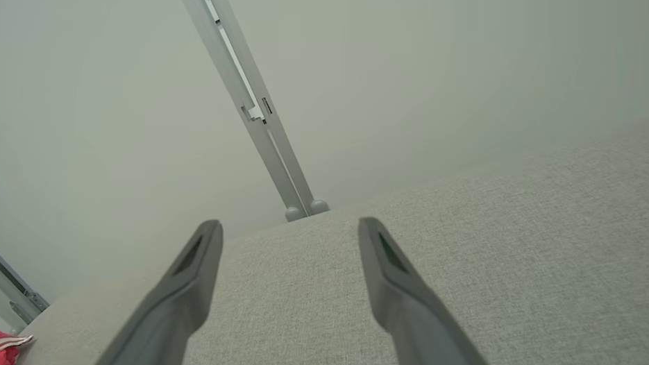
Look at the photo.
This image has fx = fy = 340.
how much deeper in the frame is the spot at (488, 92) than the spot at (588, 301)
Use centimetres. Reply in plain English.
About 44.7 centimeters.
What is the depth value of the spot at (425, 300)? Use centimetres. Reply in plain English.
About 8.2 centimeters from the camera.
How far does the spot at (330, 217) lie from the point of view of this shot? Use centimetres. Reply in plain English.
Approximately 47.5 centimeters.
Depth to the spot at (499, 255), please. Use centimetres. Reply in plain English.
It's roughly 30.2 centimeters from the lens.
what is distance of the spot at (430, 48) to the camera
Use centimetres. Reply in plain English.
Somewhere near 66.0 centimeters.
